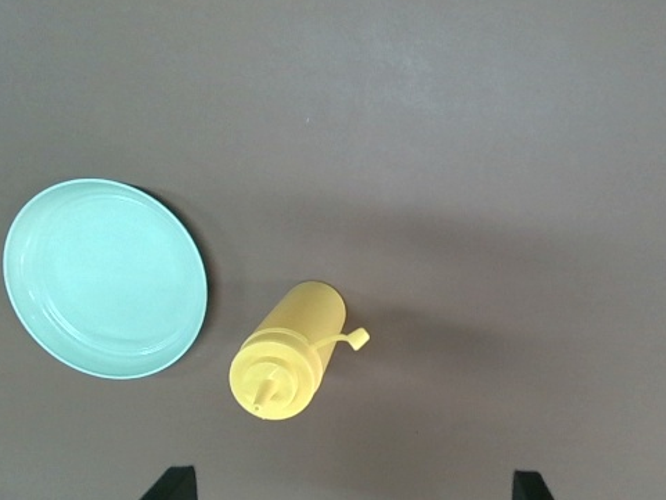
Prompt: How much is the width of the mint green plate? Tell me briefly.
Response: Around 19.9 centimeters, I'd say.

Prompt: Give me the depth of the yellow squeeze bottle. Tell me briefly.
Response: About 37.2 centimeters.

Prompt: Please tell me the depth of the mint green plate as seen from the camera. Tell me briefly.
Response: 52.9 centimeters.

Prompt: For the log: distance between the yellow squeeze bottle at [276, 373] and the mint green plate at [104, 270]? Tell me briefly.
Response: About 27.0 centimeters apart.

